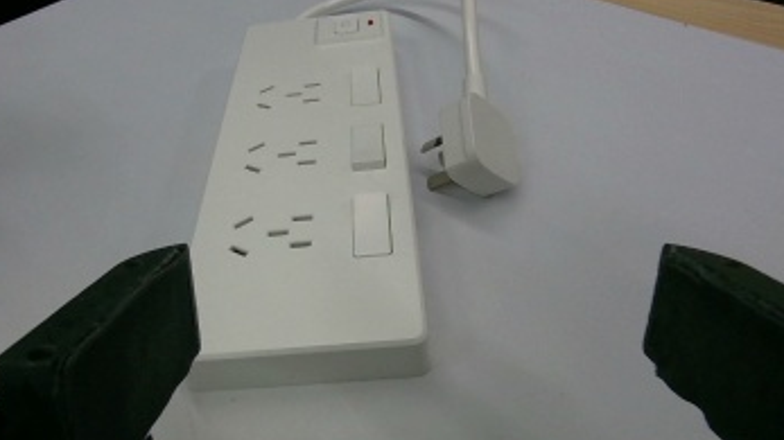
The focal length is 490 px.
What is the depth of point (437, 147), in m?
0.243
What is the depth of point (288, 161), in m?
0.211
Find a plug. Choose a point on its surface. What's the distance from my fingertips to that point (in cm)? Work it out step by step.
Where the fingertips would meet: pixel (415, 258), depth ≈ 11.2 cm
Plug: pixel (477, 154), depth ≈ 19.1 cm
Forward = object depth − fingertip depth = 19.1 − 11.2 = 7.9 cm
Right of the fingertips ≈ 3.1 cm
Down from the fingertips ≈ -3.6 cm
Total distance = √(forward² + right² + down²) = √(7.9² + 3.1² + (-3.6)²) = 9.2 cm
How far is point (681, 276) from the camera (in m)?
0.080
